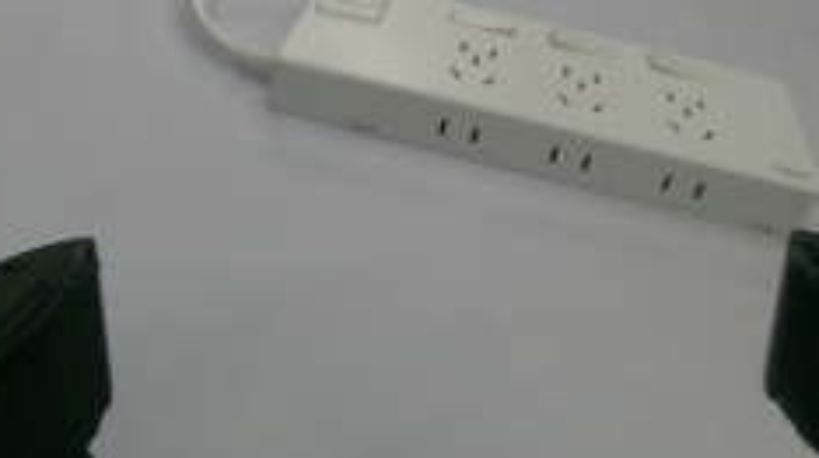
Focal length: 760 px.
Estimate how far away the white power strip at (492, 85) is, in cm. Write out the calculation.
Actual span ≈ 21.1 cm
Edges: (288, 35), (814, 166)
Span in pixels = √((814 - 288)² + (166 - 35)²) = 542 px
Distance = focal length · actual span / span in pixels = 760 · 21.1 / 542 = 29.6 cm
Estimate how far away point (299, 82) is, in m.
0.298
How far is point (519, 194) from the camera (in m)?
0.291
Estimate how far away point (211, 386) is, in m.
0.209
